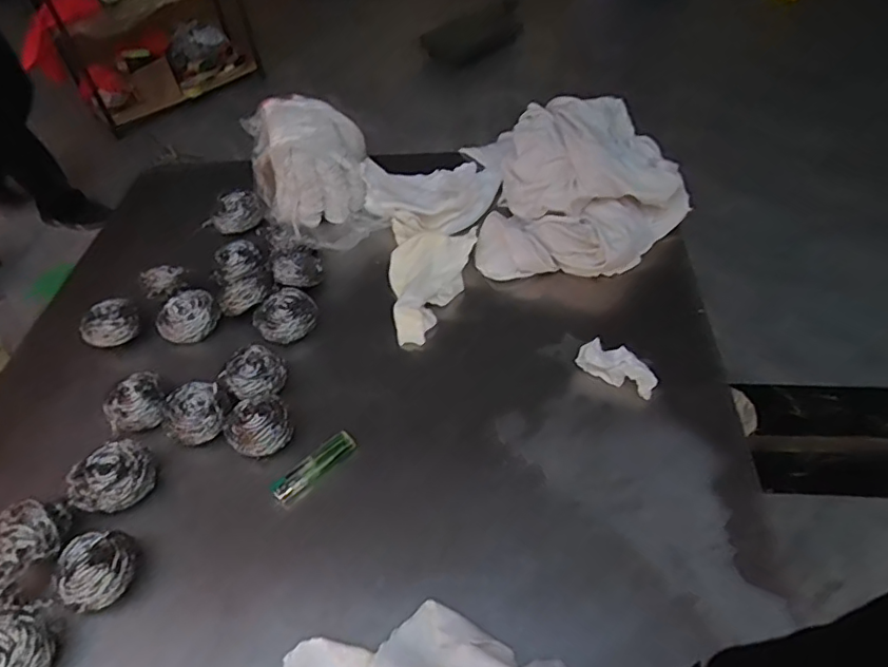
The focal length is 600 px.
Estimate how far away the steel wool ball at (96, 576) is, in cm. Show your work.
Edges: (56, 571), (136, 571)
True size ≈ 6.6 cm
Size in pixels = 136 − 56 = 80 px
Distance from the camera = focal length × true size / size in pixels = 600 × 6.6 / 80 = 49.5 cm
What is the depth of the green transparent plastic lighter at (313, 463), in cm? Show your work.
Edges: (275, 499), (352, 437)
True size ≈ 9.3 cm
Size in pixels = √((352 − 275)² + (499 − 437)²) = 99 px
Distance from the camera = focal length × true size / size in pixels = 600 × 9.3 / 99 = 56.4 cm
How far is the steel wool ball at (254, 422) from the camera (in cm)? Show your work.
Edges: (223, 426), (294, 427)
True size ≈ 6.9 cm
Size in pixels = √((294 − 223)² + (427 − 426)²) = 71 px
Distance from the camera = focal length × true size / size in pixels = 600 × 6.9 / 71 = 58.3 cm
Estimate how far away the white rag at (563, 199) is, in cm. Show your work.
Edges: (485, 217), (686, 216)
True size ≈ 26.0 cm
Size in pixels = √((686 − 485)² + (217 − 216)²) = 201 px
Distance from the camera = focal length × true size / size in pixels = 600 × 26.0 / 201 = 77.6 cm
